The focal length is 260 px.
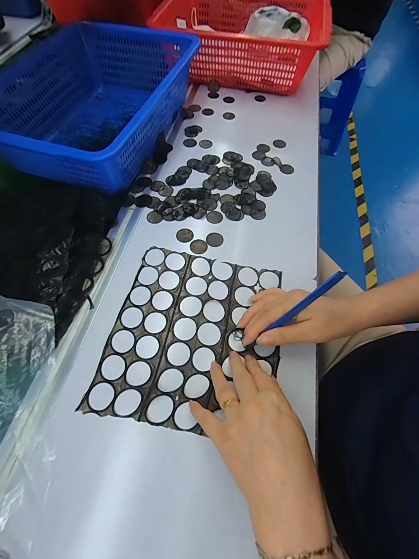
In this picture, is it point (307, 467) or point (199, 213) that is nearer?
point (307, 467)

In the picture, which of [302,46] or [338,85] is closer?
[302,46]

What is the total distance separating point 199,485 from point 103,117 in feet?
2.211

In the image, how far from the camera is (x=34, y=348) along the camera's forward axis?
10.39 inches

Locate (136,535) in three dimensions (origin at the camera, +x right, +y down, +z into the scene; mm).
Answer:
(-70, 245, 257)

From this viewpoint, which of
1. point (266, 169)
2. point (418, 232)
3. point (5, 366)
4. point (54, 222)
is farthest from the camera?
point (418, 232)

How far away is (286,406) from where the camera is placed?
243 mm

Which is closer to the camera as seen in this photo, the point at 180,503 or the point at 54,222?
the point at 180,503

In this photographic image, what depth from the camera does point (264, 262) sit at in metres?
0.400

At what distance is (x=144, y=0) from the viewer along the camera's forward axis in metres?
0.644

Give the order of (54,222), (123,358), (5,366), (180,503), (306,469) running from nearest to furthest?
1. (306,469)
2. (5,366)
3. (180,503)
4. (123,358)
5. (54,222)

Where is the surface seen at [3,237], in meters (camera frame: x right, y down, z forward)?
(-0.318, -0.065, 0.399)

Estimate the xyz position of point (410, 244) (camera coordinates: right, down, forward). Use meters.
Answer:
(1.014, -0.179, 1.291)

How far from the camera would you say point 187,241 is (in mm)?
415

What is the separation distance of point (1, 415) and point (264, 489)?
0.740 ft

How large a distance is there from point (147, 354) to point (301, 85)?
29.41 inches

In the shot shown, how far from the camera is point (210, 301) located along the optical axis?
36.8cm

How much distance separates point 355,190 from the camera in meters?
1.451

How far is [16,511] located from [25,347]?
130 millimetres

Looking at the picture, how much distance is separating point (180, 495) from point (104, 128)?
25.01 inches

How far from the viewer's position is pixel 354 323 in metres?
0.294

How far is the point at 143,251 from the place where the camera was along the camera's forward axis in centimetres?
40.3

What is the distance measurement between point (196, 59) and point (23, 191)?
0.466 metres
